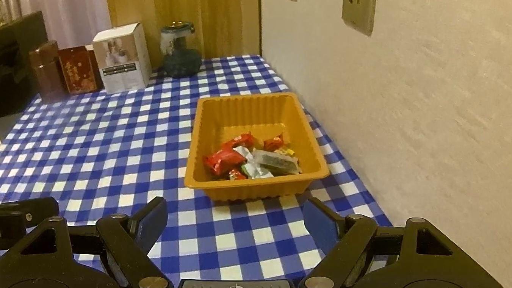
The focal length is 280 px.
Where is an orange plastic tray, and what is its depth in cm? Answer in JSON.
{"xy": [265, 115], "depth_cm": 63.0}
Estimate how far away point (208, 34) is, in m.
0.94
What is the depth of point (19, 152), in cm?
59.3
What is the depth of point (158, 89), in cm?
83.3
